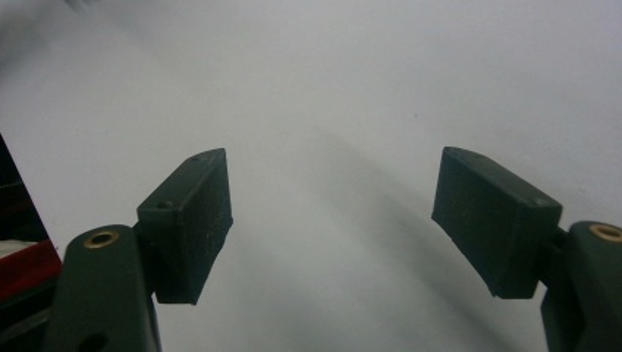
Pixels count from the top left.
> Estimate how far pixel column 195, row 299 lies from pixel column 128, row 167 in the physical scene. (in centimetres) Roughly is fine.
16
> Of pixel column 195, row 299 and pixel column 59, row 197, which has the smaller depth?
pixel column 195, row 299
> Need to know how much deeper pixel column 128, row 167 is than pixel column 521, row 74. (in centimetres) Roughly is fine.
6
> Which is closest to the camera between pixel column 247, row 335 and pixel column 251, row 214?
pixel column 247, row 335
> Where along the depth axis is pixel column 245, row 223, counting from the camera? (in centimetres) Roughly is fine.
16
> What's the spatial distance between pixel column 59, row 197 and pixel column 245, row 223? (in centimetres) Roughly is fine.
15
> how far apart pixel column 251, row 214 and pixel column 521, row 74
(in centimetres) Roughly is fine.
15
